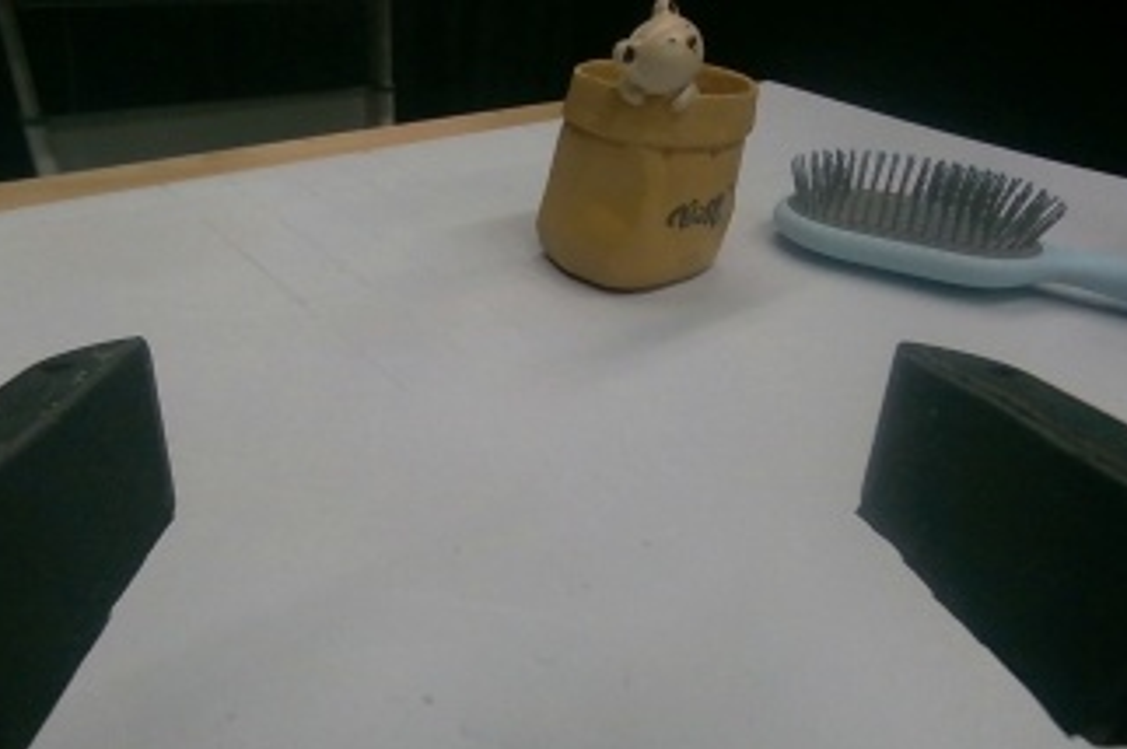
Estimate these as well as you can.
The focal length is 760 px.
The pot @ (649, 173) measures 3.0 inches across.
